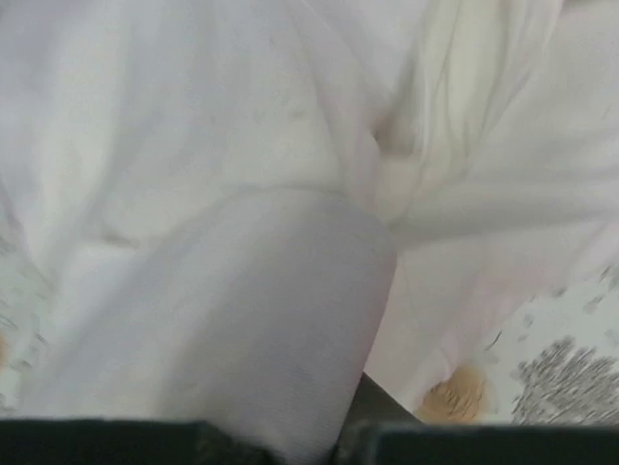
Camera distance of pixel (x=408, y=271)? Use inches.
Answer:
11.1 in.
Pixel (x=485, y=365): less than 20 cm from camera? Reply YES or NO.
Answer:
NO.
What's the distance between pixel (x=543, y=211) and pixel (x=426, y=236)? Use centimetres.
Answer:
6.3 cm.
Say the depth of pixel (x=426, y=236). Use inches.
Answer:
11.3 in.
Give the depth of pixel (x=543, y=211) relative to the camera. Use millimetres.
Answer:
276 mm.
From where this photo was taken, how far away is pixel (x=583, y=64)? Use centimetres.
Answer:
29.6 cm.
